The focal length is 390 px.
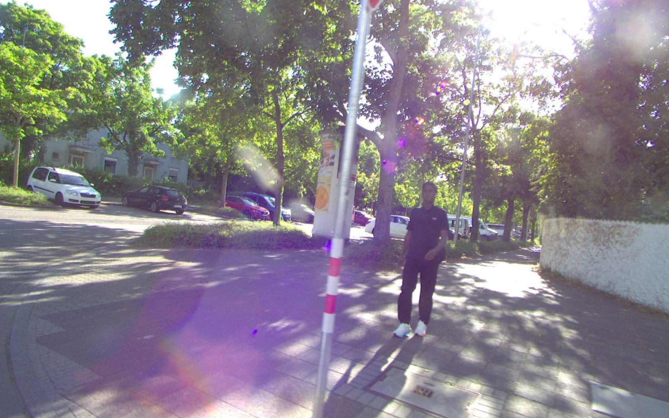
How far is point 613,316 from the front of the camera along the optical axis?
6.37m

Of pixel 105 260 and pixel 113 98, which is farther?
pixel 113 98

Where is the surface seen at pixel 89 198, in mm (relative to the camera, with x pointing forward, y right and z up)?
(18232, -11097, 447)

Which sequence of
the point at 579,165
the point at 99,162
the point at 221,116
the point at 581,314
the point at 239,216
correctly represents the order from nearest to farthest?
the point at 581,314, the point at 579,165, the point at 221,116, the point at 239,216, the point at 99,162

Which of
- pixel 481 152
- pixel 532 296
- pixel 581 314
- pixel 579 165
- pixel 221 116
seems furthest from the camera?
pixel 481 152

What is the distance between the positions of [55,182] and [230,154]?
9.97m

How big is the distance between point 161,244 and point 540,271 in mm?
10664

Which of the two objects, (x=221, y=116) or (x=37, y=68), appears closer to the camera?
(x=221, y=116)

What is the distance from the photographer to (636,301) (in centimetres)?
749

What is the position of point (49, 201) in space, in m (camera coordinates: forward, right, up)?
(20.08, -14.16, 0.35)

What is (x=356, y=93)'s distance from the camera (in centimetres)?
209

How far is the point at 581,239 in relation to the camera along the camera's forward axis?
944 centimetres

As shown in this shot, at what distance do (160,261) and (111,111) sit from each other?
22949 mm

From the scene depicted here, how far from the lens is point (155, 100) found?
30242 mm

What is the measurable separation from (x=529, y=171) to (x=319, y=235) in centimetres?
1671

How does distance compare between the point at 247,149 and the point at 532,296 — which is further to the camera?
the point at 247,149

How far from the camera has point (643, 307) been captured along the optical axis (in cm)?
725

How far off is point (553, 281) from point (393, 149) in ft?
16.5

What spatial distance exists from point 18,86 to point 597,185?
68.3ft

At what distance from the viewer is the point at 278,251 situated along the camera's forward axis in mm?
10398

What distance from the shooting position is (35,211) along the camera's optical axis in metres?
15.4

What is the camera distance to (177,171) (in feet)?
147

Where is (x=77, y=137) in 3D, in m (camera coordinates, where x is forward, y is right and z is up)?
(30.92, -19.64, 5.28)
